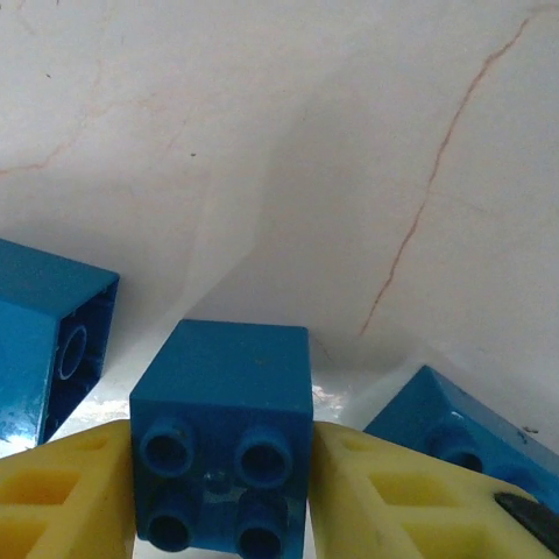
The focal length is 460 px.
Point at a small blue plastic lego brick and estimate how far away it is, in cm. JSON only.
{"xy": [221, 384], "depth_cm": 8.4}
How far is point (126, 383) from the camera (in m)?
0.122
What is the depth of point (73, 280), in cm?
10.3
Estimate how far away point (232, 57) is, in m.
0.096
